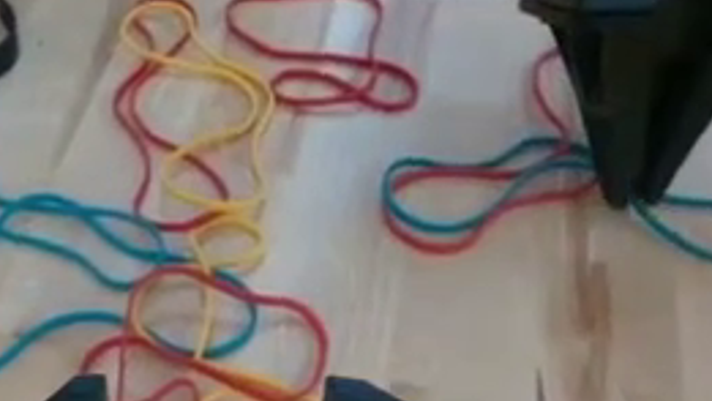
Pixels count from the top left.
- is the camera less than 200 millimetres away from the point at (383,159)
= Nope.
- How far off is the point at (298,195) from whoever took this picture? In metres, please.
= 0.330
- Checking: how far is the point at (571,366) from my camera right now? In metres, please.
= 0.295
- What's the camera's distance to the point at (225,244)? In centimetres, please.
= 30.9
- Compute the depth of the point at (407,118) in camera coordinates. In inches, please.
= 14.5
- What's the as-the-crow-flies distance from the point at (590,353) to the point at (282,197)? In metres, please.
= 0.114
